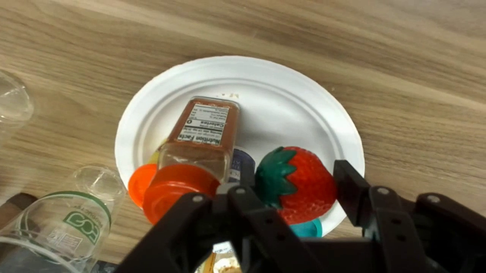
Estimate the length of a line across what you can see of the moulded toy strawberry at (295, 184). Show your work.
Real size ≈ 4.5 cm
Edge pixels: (266, 155), (324, 213)
Apparent size = √((324 − 266)² + (213 − 155)²) = 82 px
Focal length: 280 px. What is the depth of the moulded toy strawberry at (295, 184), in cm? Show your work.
Depth = focal length × real size / apparent size = 280 × 4.5 / 82 = 15.4 cm
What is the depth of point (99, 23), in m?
0.208
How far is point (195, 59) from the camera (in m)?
0.216
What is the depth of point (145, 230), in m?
0.336
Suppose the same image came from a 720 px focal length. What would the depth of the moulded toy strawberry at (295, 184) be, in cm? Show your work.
Depth = focal length × real size / apparent size = 720 × 4.5 / 82 = 39.5 cm
